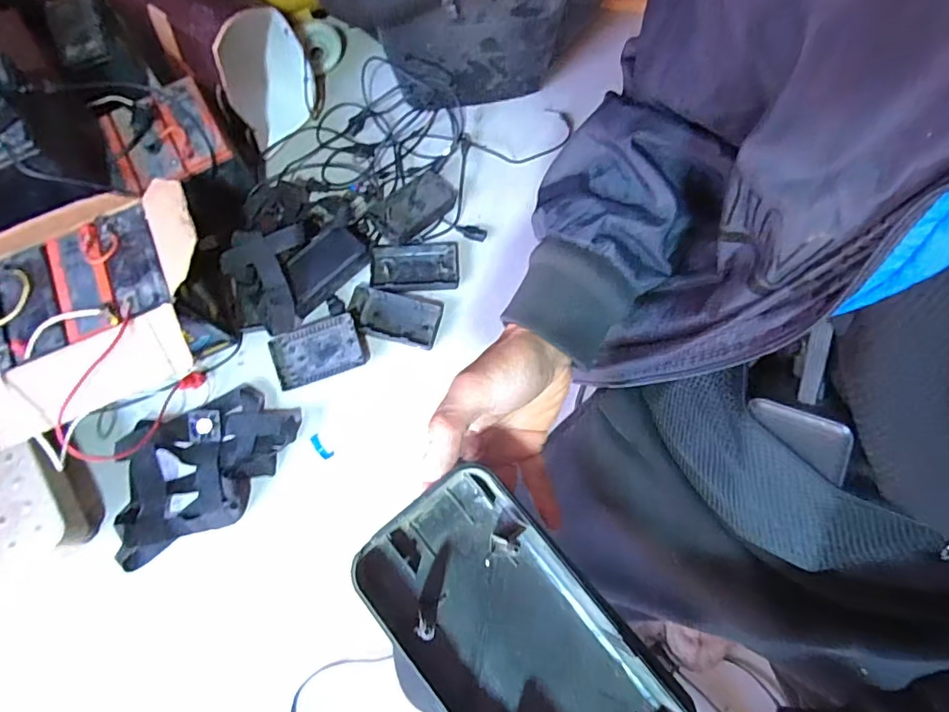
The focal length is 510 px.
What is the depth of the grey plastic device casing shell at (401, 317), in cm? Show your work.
Endpoints: (349, 304), (439, 327)
Actual size ≈ 17.0 cm
Apparent size = √((439 − 349)² + (327 − 304)²) = 93 px
Depth = focal length × actual size / apparent size = 510 × 17.0 / 93 = 93.2 cm
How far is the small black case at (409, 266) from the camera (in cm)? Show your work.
Endpoints: (370, 270), (459, 264)
Actual size ≈ 17.0 cm
Apparent size = √((459 − 370)² + (270 − 264)²) = 89 px
Depth = focal length × actual size / apparent size = 510 × 17.0 / 89 = 97.4 cm
